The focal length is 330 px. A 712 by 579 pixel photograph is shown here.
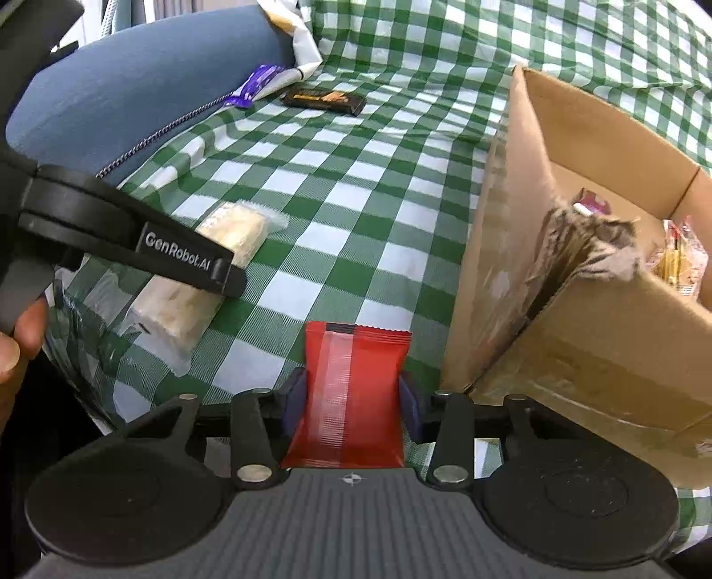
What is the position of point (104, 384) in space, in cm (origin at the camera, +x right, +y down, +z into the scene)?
(-14.2, 4.9, 14.6)

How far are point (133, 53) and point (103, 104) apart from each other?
6.9 centimetres

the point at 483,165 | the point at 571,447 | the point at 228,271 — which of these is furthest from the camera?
the point at 483,165

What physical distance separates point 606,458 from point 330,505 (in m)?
0.06

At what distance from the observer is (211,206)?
0.25 m

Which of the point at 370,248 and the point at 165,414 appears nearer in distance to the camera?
the point at 165,414

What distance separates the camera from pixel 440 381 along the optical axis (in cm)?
16.3

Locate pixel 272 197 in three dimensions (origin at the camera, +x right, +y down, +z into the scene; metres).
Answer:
(-0.065, -0.081, 0.257)

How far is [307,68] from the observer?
409 mm

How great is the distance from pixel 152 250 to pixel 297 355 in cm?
9.0

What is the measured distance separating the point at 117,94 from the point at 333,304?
294 millimetres

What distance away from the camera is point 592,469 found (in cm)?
4.8

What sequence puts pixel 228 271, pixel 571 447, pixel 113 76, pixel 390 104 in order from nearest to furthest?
pixel 571 447 < pixel 228 271 < pixel 113 76 < pixel 390 104

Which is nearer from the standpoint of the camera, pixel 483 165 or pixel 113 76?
pixel 113 76

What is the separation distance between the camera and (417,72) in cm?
48.3

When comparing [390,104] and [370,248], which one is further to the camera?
[390,104]

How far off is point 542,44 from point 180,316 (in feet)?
2.15

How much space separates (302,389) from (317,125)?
34.8 cm

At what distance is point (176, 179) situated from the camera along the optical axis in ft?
0.87

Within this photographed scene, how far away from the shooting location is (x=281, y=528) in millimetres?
43

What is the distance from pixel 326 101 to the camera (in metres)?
0.40

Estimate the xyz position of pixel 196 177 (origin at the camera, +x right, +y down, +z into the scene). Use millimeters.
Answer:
(-147, -114, 275)

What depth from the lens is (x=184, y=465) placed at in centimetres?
5.4
